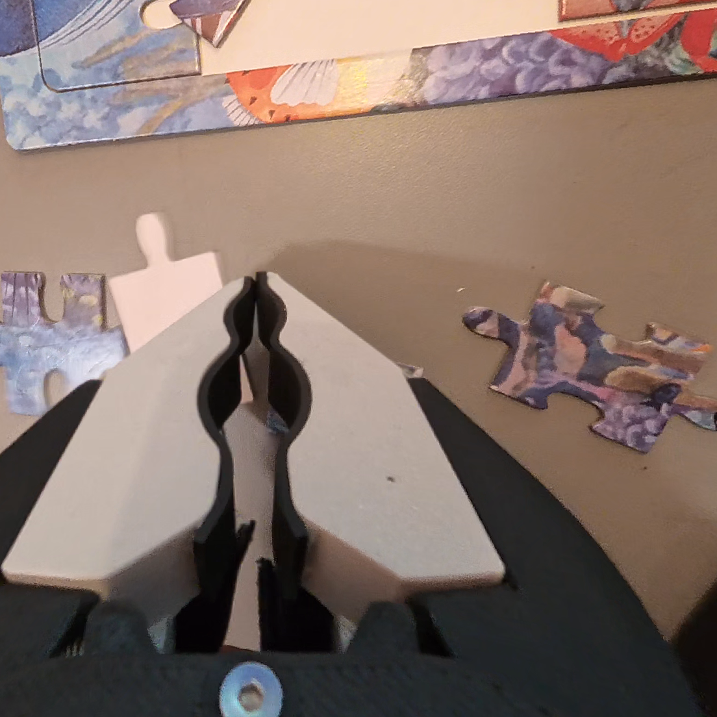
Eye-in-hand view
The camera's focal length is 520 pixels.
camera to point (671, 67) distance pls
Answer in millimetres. Somewhere near 146 millimetres.
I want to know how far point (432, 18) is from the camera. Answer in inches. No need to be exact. About 6 inches from the camera.
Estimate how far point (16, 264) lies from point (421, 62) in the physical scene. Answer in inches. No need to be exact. Looks like 5 inches.
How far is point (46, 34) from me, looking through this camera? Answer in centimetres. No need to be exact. Around 13 centimetres.
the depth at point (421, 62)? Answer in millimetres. 141 millimetres from the camera.
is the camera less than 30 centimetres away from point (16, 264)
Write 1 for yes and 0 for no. 1
